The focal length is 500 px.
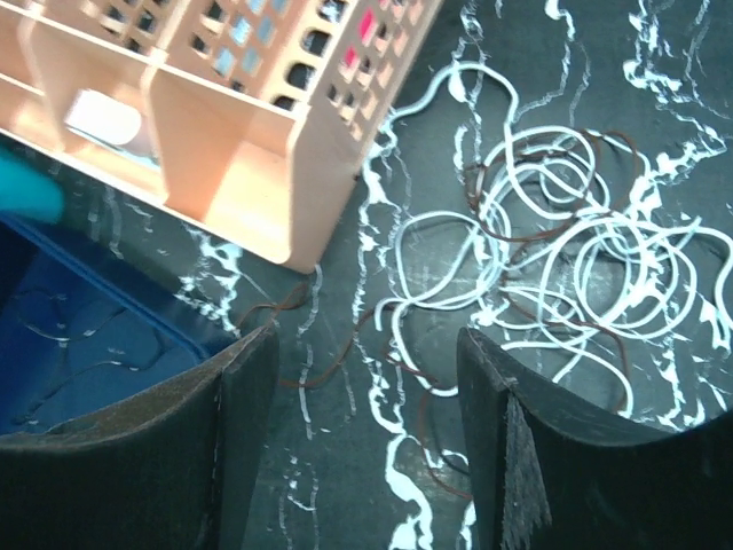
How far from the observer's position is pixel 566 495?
0.192ft

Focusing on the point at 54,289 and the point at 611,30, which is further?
the point at 54,289

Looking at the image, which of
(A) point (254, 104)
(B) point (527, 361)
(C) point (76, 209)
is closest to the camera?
(A) point (254, 104)

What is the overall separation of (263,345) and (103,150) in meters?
0.24

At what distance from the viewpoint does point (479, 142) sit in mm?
287

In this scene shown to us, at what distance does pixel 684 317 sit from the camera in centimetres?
24.9

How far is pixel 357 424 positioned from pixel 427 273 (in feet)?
0.31

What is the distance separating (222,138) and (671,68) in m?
0.26

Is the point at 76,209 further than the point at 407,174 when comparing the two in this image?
Yes

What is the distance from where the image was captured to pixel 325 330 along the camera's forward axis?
0.963ft

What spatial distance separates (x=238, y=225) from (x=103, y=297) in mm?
103

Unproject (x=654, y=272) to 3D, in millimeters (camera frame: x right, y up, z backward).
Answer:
(153, 1, -255)

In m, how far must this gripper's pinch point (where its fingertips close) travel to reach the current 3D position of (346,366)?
0.14

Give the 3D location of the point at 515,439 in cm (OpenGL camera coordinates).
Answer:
(2.5, -2.7, -8.0)

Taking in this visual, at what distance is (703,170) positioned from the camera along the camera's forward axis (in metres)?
0.26

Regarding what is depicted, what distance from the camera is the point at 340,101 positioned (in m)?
0.24

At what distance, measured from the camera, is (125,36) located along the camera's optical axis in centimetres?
31.4

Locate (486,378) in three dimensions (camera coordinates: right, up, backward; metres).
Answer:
(0.025, -0.022, -0.102)

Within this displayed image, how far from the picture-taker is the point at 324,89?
224mm

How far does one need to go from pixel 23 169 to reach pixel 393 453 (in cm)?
29.2

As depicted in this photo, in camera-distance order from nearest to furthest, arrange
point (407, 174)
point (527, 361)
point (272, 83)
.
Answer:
point (527, 361) < point (407, 174) < point (272, 83)

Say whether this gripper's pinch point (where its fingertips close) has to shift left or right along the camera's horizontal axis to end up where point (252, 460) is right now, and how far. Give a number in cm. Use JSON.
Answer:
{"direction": "left", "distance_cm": 2.7}

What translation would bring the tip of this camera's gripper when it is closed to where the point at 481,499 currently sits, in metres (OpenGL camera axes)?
(0.026, -0.031, 0.041)

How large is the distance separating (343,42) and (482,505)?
19.5 cm

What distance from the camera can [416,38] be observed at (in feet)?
0.97

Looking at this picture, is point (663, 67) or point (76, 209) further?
point (76, 209)

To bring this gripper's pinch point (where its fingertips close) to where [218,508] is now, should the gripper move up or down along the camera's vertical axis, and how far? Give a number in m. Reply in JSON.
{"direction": "down", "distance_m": 0.025}
